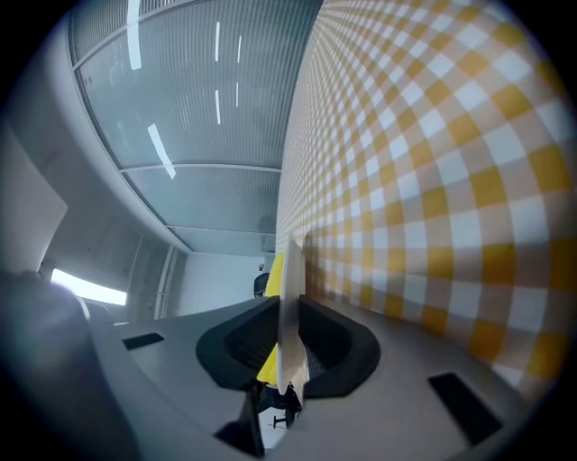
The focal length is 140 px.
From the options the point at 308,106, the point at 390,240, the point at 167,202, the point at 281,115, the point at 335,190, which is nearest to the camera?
the point at 390,240

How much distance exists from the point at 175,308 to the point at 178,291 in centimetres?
37.4

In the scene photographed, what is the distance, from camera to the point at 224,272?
2.62 meters

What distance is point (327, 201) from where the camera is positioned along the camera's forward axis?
129 mm

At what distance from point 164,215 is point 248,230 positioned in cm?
121.7

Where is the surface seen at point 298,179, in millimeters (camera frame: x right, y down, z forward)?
(17, -103, 270)

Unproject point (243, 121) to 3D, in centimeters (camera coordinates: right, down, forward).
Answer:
(-28.9, -67.5, 69.1)

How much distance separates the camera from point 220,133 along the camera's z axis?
74.2cm

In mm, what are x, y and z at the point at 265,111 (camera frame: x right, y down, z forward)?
(-147, -702, 650)

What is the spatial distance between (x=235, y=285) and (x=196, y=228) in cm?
142.2

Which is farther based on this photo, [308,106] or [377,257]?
[308,106]

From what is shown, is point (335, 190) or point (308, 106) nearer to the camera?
point (335, 190)

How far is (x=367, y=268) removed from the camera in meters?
0.07

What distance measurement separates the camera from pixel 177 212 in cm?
144.5

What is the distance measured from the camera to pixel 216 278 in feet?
8.34

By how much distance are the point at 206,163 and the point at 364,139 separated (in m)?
1.22

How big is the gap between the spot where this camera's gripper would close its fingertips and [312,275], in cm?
6.0

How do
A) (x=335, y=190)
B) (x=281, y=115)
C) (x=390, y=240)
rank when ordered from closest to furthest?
(x=390, y=240) → (x=335, y=190) → (x=281, y=115)

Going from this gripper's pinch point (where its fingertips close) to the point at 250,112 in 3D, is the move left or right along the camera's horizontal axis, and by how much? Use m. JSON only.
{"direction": "left", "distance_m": 0.232}

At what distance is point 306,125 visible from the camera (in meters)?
0.23

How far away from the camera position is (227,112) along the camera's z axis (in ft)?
2.05

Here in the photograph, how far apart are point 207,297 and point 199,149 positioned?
2700 mm

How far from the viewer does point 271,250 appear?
8.345ft

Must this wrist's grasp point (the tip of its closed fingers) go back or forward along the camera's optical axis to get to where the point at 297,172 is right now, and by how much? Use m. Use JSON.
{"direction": "forward", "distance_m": 0.180}

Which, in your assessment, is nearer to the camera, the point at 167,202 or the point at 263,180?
the point at 263,180

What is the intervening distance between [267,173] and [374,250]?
1.13 m

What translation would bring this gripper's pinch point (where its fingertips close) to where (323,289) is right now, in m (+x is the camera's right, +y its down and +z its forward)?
(0.038, 0.004, 0.016)
